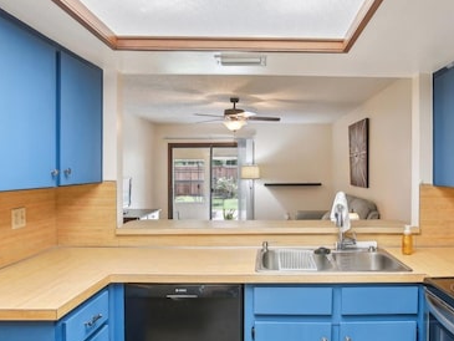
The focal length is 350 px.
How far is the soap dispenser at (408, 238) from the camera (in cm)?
214.6
